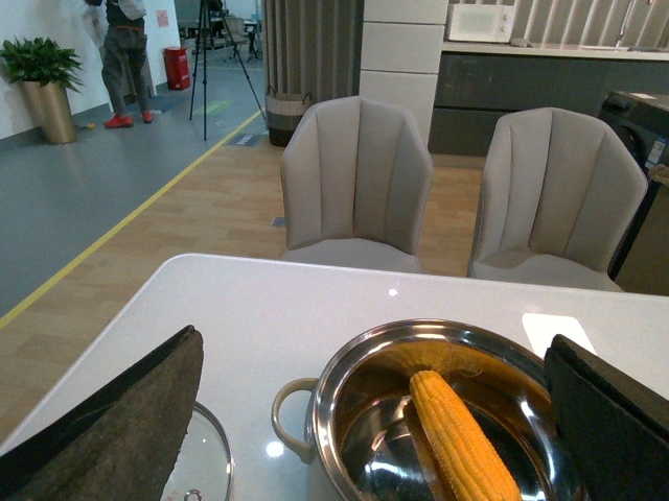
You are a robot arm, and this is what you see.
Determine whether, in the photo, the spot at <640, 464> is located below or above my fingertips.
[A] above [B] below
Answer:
[B] below
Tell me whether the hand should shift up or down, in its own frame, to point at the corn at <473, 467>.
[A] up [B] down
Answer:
[B] down
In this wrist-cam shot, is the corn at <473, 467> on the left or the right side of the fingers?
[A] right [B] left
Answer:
[A] right
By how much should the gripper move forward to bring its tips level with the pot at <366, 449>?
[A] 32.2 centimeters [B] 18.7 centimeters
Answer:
[B] 18.7 centimeters
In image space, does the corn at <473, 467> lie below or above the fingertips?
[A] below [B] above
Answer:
[A] below
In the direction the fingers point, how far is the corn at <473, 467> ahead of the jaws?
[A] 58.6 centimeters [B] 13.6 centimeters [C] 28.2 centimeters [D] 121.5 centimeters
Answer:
[B] 13.6 centimeters
